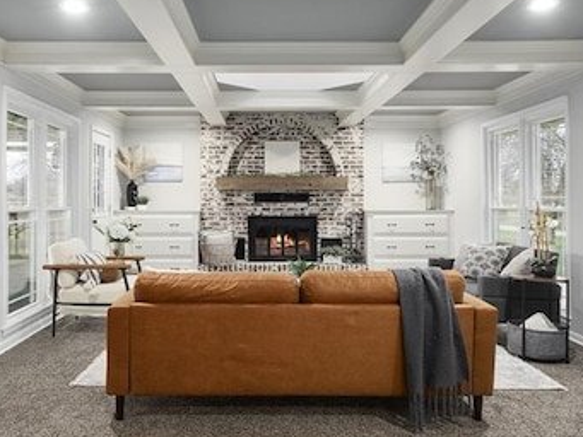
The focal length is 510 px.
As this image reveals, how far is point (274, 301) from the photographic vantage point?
2.90 meters

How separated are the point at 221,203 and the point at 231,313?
5.07 m

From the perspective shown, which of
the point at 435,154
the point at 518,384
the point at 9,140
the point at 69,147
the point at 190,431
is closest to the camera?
the point at 190,431

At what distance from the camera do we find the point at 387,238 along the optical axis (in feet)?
25.2

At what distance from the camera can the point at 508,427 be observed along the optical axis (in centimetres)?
293

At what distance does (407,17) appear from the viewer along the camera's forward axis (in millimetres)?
3631

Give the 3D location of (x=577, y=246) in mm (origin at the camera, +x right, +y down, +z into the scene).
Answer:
(2545, 246, 4753)

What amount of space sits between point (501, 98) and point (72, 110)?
488 centimetres

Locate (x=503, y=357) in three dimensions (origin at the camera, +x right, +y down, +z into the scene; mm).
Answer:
(1650, 1085, 4158)

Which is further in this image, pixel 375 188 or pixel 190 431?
pixel 375 188

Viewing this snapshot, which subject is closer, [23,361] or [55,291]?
[23,361]

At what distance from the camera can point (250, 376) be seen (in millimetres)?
2922

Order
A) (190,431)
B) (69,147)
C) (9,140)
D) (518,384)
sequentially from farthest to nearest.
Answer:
(69,147) > (9,140) > (518,384) > (190,431)

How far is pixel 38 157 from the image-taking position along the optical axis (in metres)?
4.92

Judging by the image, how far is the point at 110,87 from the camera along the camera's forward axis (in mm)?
5644

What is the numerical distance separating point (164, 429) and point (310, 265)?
8.06 feet

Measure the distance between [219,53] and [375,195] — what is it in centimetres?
438

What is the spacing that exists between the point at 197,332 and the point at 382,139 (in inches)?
227

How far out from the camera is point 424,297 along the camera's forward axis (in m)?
2.90

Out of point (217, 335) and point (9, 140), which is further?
point (9, 140)

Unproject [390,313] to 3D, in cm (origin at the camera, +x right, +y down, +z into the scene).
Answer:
(54, 52, 290)

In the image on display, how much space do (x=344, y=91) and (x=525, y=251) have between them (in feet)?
8.67

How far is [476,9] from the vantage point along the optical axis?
3.03 meters
